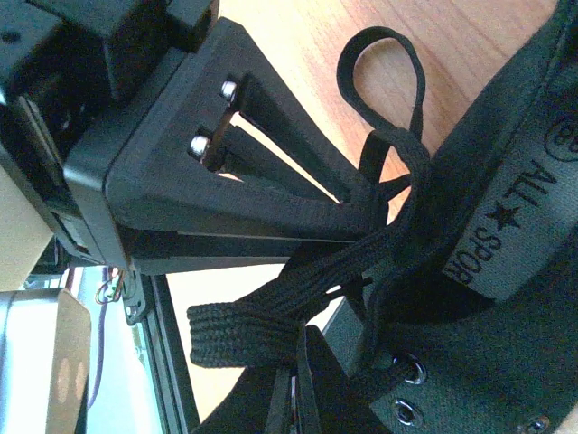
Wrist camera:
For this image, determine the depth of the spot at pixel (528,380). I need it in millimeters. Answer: about 104 mm
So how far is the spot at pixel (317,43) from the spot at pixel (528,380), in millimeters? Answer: about 182 mm
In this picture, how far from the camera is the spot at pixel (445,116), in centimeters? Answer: about 14.5 cm
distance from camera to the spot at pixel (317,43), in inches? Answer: about 7.8 in
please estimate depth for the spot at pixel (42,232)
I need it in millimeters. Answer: about 110 mm
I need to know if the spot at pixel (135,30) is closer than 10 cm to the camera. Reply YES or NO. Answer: YES
